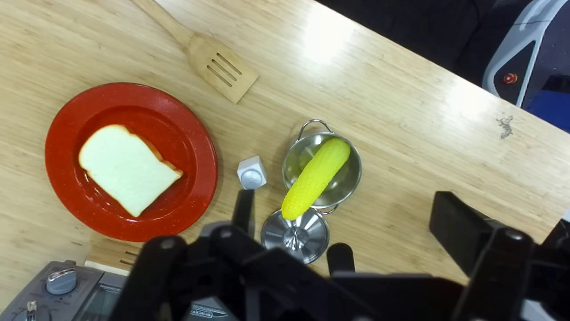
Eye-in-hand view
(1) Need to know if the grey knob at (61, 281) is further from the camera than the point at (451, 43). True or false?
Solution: false
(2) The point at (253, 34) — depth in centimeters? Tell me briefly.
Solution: Depth: 46.7 centimetres.
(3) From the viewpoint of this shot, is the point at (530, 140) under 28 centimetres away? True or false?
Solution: false
